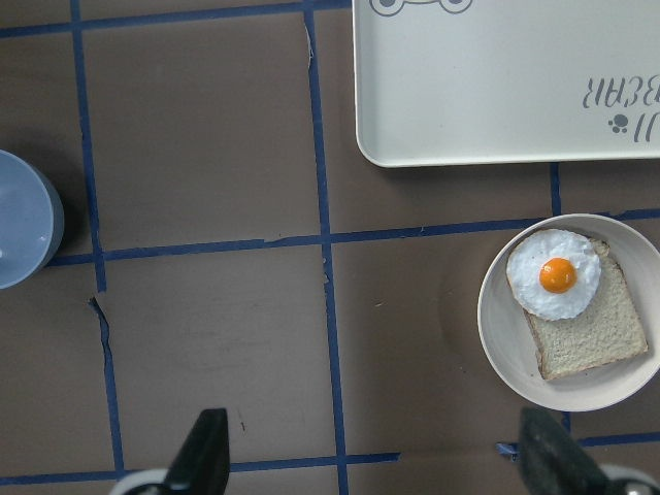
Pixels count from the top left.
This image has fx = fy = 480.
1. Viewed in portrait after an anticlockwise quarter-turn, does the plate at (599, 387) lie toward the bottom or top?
top
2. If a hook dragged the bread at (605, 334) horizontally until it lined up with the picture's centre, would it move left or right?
left
